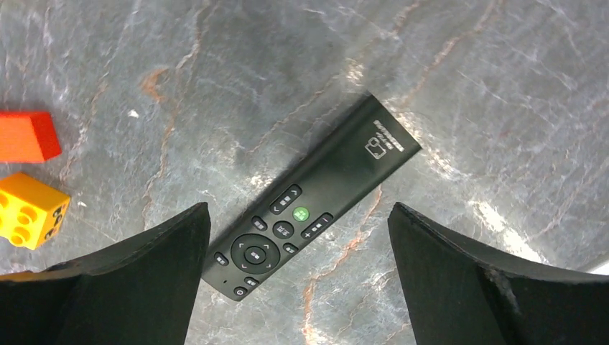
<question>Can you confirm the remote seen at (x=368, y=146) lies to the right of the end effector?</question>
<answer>Yes</answer>
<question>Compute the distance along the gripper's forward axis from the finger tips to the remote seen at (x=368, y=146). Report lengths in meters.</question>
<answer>About 0.029 m</answer>
